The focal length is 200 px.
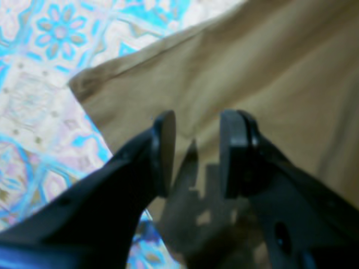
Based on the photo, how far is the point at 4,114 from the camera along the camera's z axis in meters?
0.263

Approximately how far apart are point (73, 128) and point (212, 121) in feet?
0.504

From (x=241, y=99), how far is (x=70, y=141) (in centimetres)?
19.0

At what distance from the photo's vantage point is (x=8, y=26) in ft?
0.911

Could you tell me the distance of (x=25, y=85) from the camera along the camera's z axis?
0.859 ft

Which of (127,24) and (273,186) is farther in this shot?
(127,24)

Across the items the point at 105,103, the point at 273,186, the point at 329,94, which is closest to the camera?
the point at 273,186

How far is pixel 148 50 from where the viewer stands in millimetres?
230

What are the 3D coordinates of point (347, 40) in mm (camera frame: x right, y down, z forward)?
(167, -94, 182)

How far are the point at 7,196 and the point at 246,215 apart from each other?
263 mm

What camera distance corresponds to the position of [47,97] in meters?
0.252

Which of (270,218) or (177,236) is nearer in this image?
(270,218)

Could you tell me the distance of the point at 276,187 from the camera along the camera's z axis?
7.3 cm

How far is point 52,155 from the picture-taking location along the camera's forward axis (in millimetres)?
242

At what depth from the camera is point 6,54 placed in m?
0.273

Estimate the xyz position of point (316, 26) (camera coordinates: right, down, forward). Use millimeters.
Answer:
(141, -112, 193)

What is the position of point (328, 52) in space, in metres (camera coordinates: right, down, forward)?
(0.147, -0.081, 0.184)

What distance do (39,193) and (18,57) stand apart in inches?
6.49

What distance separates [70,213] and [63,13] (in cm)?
28.2

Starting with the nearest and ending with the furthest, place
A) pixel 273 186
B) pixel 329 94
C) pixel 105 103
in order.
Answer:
pixel 273 186 → pixel 329 94 → pixel 105 103

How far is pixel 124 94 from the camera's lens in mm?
231

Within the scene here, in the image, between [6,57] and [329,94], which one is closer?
[329,94]

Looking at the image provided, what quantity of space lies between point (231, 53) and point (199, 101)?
0.060 metres
